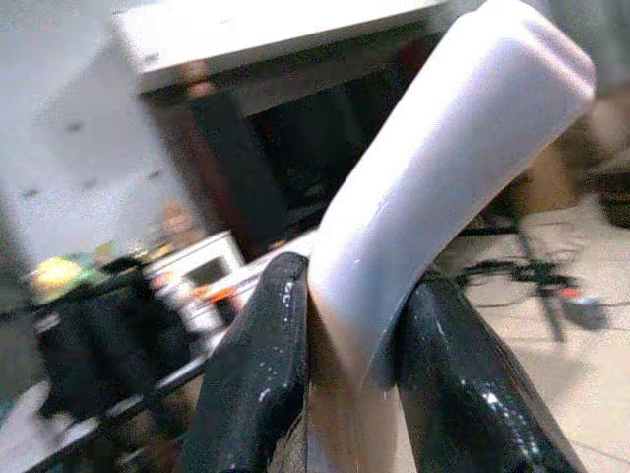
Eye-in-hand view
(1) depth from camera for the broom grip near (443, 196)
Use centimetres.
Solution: 7cm
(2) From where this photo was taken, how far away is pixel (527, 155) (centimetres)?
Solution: 7cm
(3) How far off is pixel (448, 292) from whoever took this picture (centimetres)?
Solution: 8cm
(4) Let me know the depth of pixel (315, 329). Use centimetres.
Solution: 7cm
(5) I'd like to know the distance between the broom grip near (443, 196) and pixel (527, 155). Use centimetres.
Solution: 2cm
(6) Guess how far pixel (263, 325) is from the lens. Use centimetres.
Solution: 6cm
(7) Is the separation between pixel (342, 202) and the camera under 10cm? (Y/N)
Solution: Y
